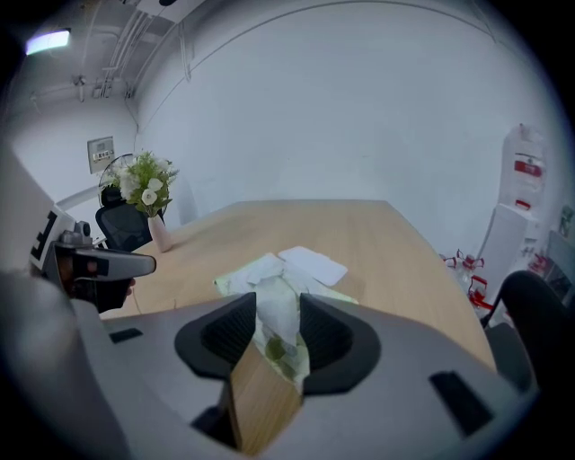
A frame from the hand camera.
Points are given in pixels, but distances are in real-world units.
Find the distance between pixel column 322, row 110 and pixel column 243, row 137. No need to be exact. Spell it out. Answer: fifty-two centimetres
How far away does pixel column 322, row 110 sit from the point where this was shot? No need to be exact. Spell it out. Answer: fifty-five centimetres
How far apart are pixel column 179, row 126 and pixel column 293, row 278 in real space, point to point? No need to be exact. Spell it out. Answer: one hundred seventy centimetres
